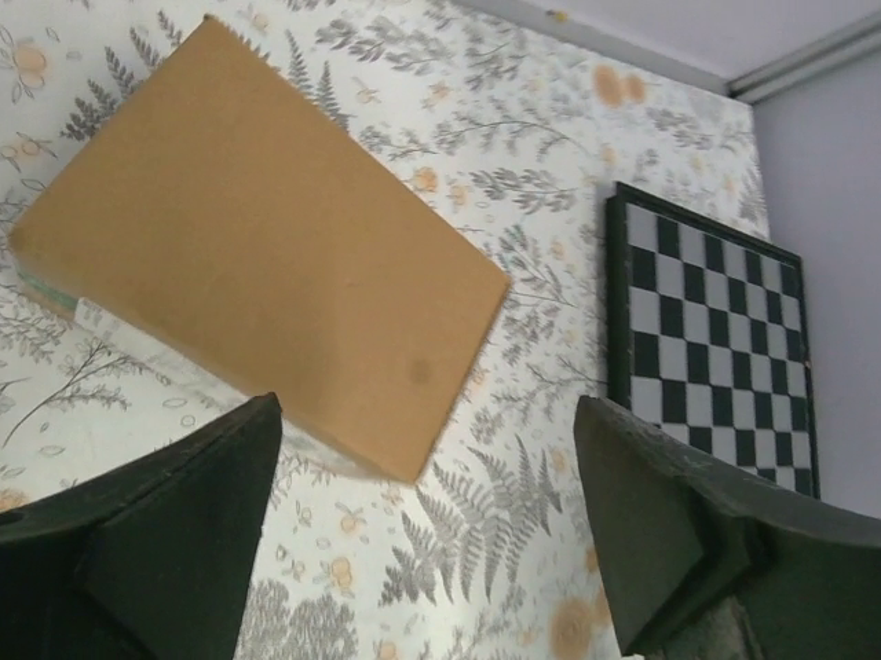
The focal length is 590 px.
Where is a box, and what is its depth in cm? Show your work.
Position in the image: (222, 223)
Edges: (98, 134), (438, 433)
Span in pixels = √((438 − 98)² + (433 − 134)²) = 453 px
Real span ≈ 17.5 cm
Depth = focal length × real span / span in pixels = 590 × 17.5 / 453 = 22.8 cm
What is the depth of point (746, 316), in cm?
57.0
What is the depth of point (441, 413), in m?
0.267
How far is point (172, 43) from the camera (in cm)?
31.6
